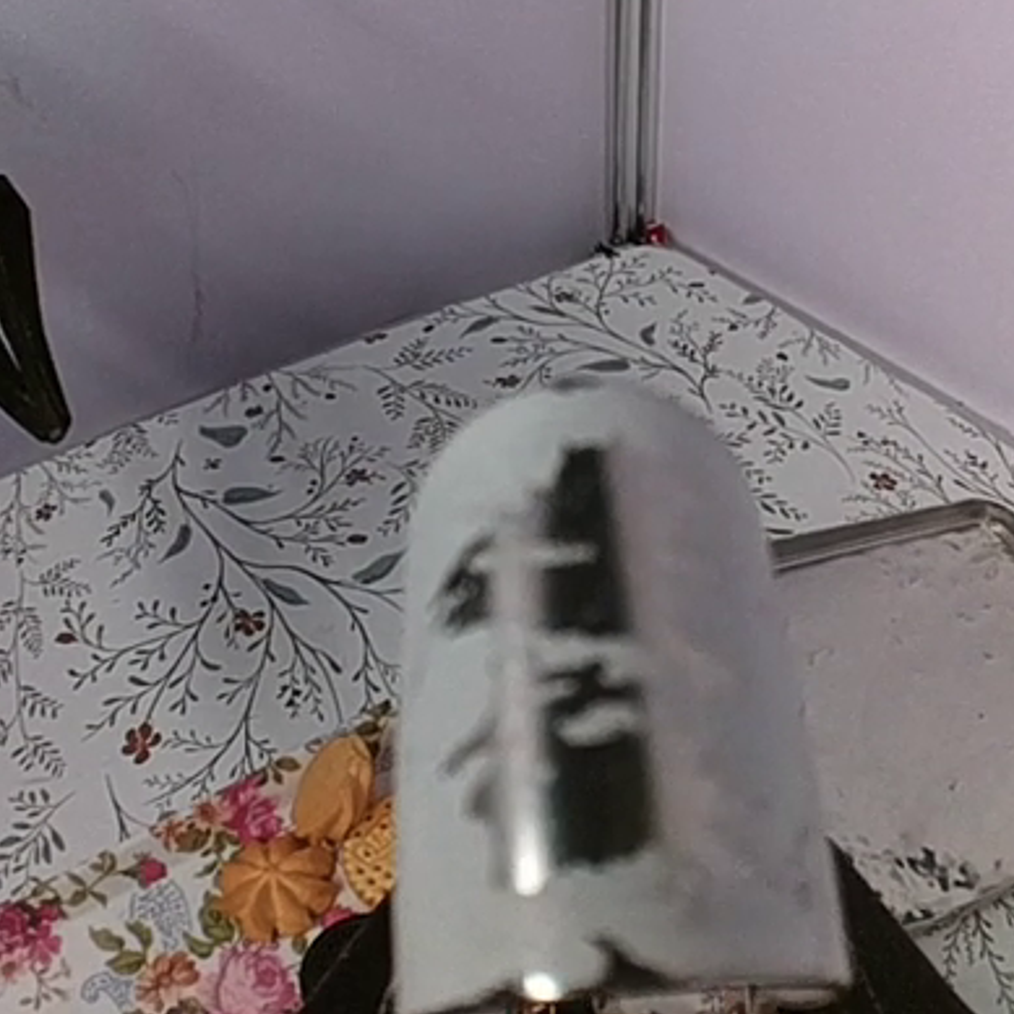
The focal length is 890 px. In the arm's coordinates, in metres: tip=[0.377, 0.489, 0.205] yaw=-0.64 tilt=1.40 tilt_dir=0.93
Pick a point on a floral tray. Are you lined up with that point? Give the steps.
Floral tray: at (115, 957)
Spot straight below the gripper: (625, 880)
Error right in the picture ~ -0.173 m
Error up in the picture ~ 0.042 m (measured in the arm's xy plane; from this camera angle, the point appears below the landing spot)
Picture right, in the arm's axes = (cos(yaw), sin(yaw)) = (cos(-0.64), sin(-0.64)) = (0.802, -0.597)
Picture up, in the arm's axes = (-sin(yaw), cos(yaw)) = (0.597, 0.802)
Move = error right * picture right + error up * picture up = -0.173 * (0.802, -0.597) + 0.042 * (0.597, 0.802) = (-0.114, 0.137) m
Target = tip + move = (0.377, 0.489) + (-0.114, 0.137) = (0.263, 0.626) m
Length of the move = sqrt((-0.114)**2 + 0.137**2) = 0.178 m
Lined up (within 0.02 m)? 0.178 >= 0.02, so no
